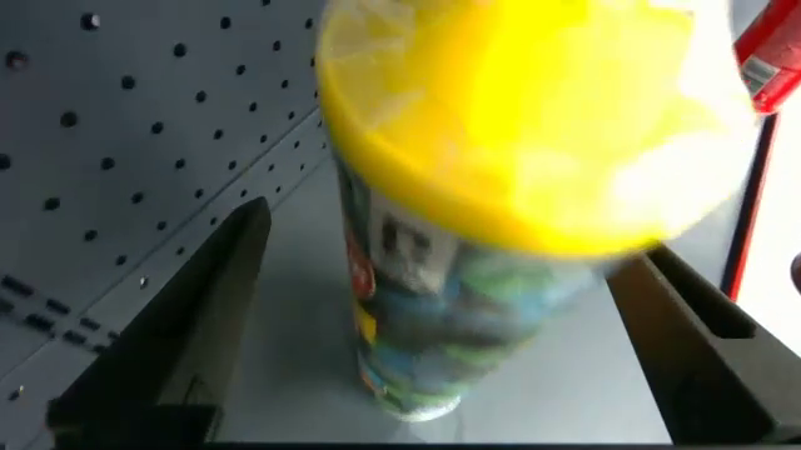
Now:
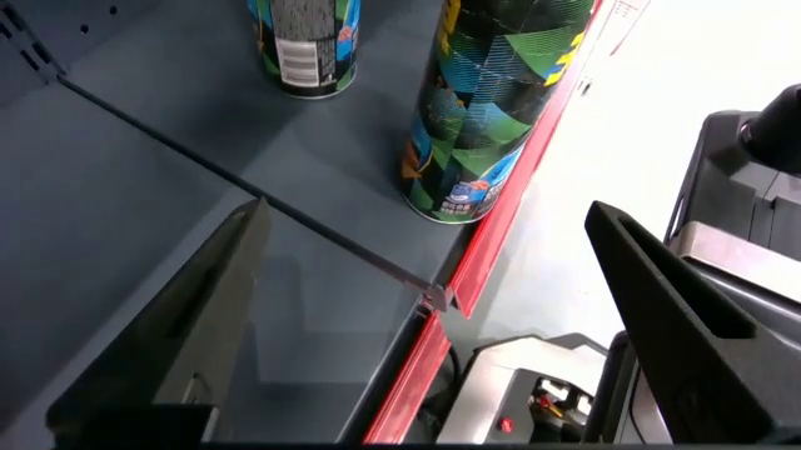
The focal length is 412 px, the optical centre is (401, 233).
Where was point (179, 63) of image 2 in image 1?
[262, 325]
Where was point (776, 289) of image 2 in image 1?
out of view
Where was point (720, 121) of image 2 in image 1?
out of view
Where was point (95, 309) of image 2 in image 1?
out of view
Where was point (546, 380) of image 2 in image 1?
out of view
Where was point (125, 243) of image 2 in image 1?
out of view
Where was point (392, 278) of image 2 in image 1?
out of view
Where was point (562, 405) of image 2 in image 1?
out of view
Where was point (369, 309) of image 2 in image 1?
out of view
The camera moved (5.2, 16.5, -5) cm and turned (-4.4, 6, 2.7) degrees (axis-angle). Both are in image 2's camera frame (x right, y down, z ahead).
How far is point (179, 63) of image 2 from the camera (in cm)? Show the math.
In image 1: (262, 325)
Lens distortion: small
Without the rotation = (262, 325) rotated by (4.4, -6, -2.7) degrees = (218, 303)
Parallax in y = 303 − 63 = 240 px
Pixels from centre = 303 − 233 = 70 px
Depth = (focal length × move down − pixels from centre × move ahead) ÷ parallax = (412 × 16.5 − 70 × (-5)) ÷ 240 = (6798 − (-350)) ÷ 240 = 7148 ÷ 240 = 29.8 cm
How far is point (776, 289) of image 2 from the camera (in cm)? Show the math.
In image 1: out of view, so can't triangulate
Estimated depth ≈ 41.5 cm
